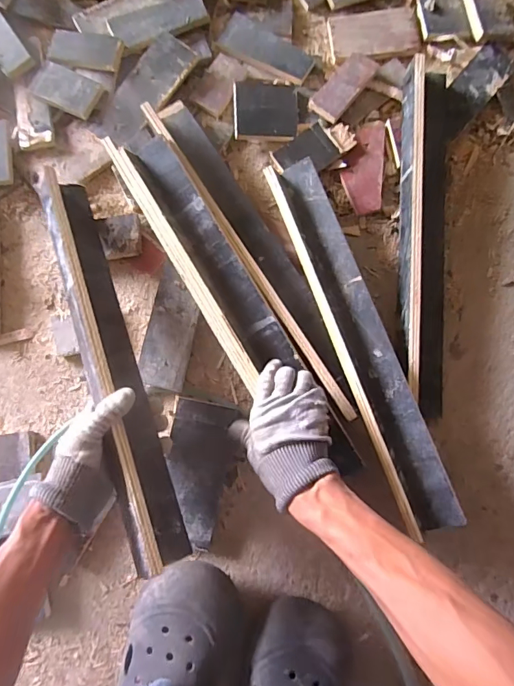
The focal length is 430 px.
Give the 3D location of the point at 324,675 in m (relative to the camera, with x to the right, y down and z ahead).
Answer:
(0.077, 0.384, 0.516)

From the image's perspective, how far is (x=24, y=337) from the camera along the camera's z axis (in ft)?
1.993

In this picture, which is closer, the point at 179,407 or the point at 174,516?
the point at 174,516

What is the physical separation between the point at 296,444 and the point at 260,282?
0.213 metres

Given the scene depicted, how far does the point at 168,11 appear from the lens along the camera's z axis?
648mm

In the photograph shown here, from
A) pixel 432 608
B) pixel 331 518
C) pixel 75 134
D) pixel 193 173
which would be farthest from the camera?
pixel 75 134

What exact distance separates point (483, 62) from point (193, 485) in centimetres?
77.5

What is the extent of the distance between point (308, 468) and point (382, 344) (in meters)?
0.202

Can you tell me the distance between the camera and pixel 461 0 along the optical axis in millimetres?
690

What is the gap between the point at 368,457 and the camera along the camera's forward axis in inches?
21.94

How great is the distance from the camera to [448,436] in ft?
2.033

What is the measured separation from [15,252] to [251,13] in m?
0.530

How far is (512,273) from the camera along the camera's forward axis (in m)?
0.652

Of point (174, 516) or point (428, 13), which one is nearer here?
point (174, 516)

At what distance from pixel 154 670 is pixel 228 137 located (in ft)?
2.306

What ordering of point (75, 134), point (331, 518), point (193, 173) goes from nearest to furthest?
point (331, 518), point (193, 173), point (75, 134)

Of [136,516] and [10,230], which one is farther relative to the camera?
[10,230]

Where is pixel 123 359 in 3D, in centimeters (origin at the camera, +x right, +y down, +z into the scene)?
(-16.5, 2.0, 52.7)

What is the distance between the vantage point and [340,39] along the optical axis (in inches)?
27.07

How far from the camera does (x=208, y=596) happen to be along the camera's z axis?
512 millimetres

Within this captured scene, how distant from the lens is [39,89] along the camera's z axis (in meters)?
0.616

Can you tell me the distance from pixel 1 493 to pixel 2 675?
0.255 m

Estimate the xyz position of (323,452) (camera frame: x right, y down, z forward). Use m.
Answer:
(0.073, 0.121, 0.487)
